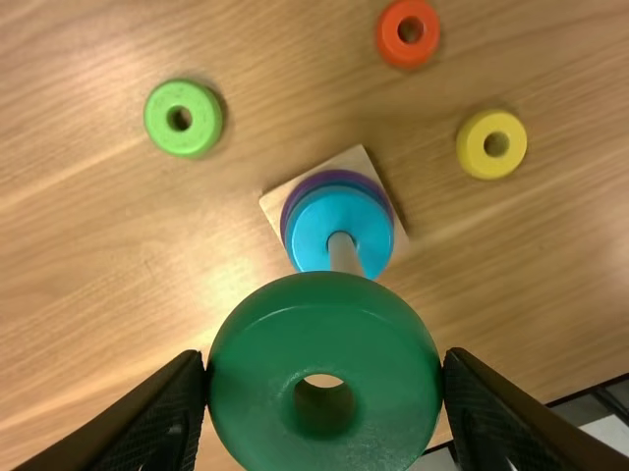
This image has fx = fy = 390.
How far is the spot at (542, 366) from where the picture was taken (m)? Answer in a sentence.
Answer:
Along the camera's viewing axis, the spot at (542, 366) is 0.329 m out.
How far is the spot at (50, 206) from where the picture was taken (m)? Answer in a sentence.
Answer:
Along the camera's viewing axis, the spot at (50, 206) is 0.290 m out.
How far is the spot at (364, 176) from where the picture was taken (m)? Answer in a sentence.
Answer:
Along the camera's viewing axis, the spot at (364, 176) is 0.264 m out.
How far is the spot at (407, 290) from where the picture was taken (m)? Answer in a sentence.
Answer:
Along the camera's viewing axis, the spot at (407, 290) is 0.311 m out.
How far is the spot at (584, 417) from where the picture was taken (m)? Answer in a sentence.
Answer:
Along the camera's viewing axis, the spot at (584, 417) is 0.351 m out.
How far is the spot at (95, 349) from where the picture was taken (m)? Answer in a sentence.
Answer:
Along the camera's viewing axis, the spot at (95, 349) is 0.318 m out.
